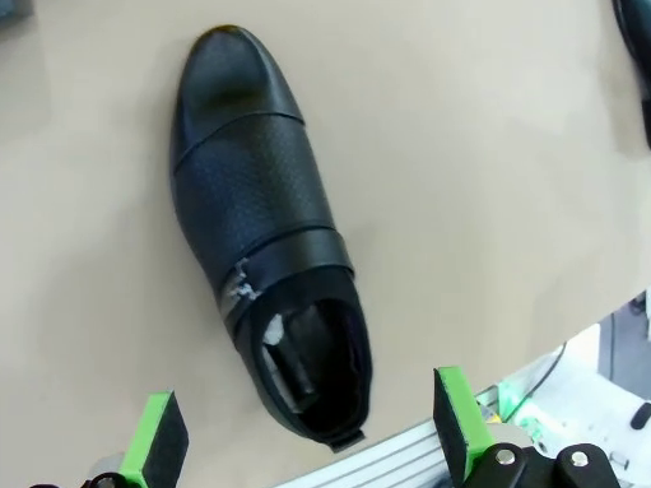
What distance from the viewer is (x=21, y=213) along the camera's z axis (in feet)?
0.85

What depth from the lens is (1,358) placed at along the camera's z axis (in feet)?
0.87

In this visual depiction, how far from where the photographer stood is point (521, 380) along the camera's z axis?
2.075ft

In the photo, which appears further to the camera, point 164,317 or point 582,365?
point 582,365

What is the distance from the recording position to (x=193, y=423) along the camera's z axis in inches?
12.97

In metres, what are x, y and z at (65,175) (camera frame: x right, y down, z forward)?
(-0.169, -0.046, 0.267)

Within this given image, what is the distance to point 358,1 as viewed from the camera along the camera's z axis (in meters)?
0.32

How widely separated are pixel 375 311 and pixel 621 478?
449mm

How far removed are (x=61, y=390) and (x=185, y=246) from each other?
143mm

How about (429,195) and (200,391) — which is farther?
(429,195)

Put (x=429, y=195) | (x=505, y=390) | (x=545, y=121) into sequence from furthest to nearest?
1. (x=505, y=390)
2. (x=545, y=121)
3. (x=429, y=195)

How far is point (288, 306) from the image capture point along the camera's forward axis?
9.61 inches

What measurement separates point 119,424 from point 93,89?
0.24 m

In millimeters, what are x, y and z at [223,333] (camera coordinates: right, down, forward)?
(-74, 65, 327)

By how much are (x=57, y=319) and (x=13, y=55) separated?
0.603 feet

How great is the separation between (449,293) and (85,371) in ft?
0.99

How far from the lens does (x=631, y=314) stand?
1978 millimetres

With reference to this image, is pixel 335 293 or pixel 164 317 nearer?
pixel 335 293

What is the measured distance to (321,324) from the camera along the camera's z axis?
294 mm

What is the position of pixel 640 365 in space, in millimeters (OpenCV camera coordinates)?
(1791, 661, 2132)

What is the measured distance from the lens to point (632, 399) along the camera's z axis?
525 millimetres

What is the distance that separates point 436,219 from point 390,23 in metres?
0.16

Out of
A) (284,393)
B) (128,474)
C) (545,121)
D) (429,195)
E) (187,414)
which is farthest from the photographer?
(545,121)
